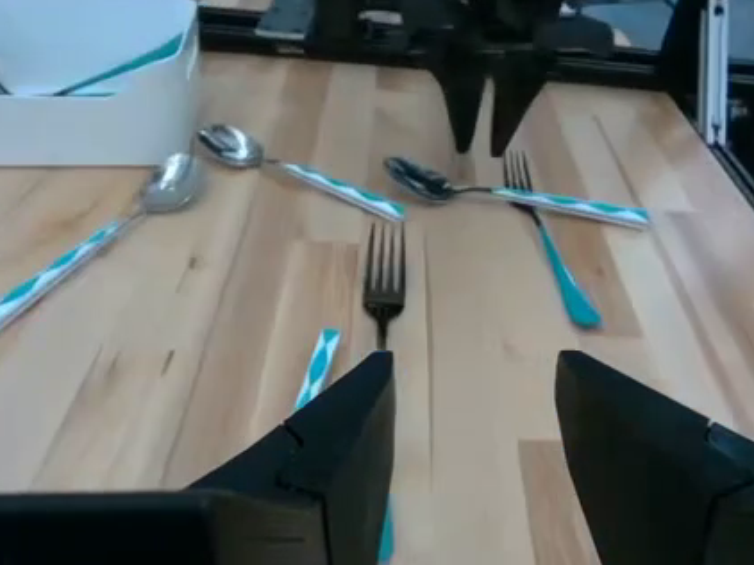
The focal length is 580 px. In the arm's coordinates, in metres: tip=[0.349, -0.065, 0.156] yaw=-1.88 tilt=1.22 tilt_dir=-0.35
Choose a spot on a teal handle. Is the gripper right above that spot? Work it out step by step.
Teal handle: pixel (579, 306)
Spot straight below the gripper: below the picture
Offset right in the picture: about 0.105 m
Offset up in the picture: about 0.193 m
Picture right, in the arm's axes = (cos(yaw), sin(yaw)) = (cos(-1.88), sin(-1.88)) = (-0.304, -0.953)
Picture up, in the arm's axes = (-sin(yaw), cos(yaw)) = (0.953, -0.304)
Move = offset right * picture right + offset up * picture up = 0.105 * (-0.304, -0.953) + 0.193 * (0.953, -0.304) = (0.152, -0.159) m
New position = tip + move = (0.349, -0.065) + (0.152, -0.159) = (0.501, -0.224) m
Distance to move = sqrt(0.152^2 + (-0.159)^2) = 0.220 m
Lined up (within 0.02 m)? 0.220 >= 0.02, so no
